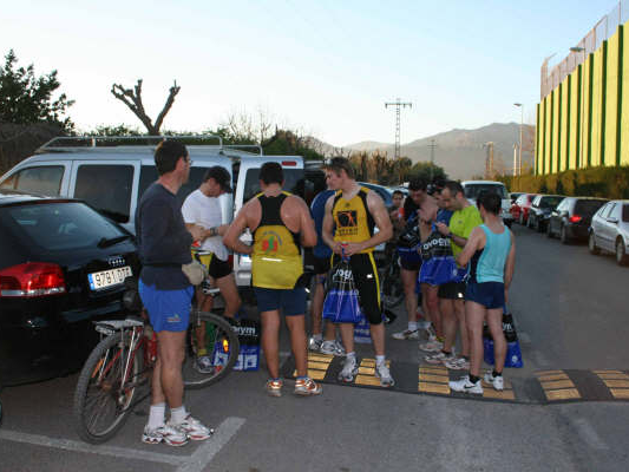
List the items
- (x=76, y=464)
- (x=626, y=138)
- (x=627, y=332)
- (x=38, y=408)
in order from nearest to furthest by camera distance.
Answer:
1. (x=76, y=464)
2. (x=38, y=408)
3. (x=627, y=332)
4. (x=626, y=138)

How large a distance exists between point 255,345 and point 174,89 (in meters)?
23.1

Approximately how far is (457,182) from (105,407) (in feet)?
12.8

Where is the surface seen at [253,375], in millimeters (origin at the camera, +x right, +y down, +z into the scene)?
(-582, 1329, 5652)

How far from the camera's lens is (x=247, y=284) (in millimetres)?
7557

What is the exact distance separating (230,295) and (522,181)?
5240cm

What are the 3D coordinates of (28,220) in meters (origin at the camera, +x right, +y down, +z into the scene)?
(-2.29, -0.13, 4.82)

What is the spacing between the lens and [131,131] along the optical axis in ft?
96.6

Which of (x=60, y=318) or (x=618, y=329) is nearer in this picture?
(x=60, y=318)

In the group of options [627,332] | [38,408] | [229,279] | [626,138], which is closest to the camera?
[38,408]

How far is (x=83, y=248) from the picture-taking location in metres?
4.94

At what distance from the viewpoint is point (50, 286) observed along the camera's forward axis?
4.41 m

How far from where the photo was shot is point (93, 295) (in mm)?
4756

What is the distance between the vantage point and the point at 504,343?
16.9ft

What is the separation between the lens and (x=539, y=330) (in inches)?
292

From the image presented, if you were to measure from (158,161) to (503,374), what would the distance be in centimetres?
377

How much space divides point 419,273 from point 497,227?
5.58ft

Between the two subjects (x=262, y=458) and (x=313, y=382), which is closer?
(x=262, y=458)

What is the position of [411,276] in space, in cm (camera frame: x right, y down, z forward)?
(117, 49, 712)

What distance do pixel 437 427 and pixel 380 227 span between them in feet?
5.74

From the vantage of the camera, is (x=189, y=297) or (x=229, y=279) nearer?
(x=189, y=297)

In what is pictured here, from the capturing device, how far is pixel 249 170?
7442 mm

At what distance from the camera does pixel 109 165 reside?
7.38 m
